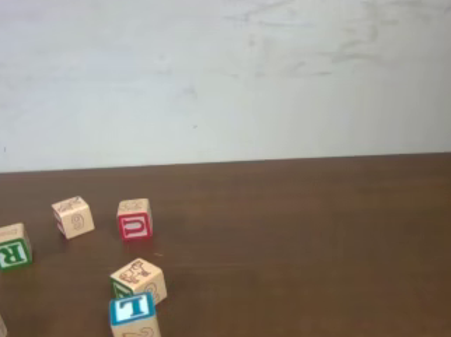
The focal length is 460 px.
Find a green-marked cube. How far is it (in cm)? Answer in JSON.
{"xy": [7, 239], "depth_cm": 41.9}
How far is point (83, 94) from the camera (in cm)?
58.8
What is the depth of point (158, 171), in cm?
62.0
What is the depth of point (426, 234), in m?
0.453
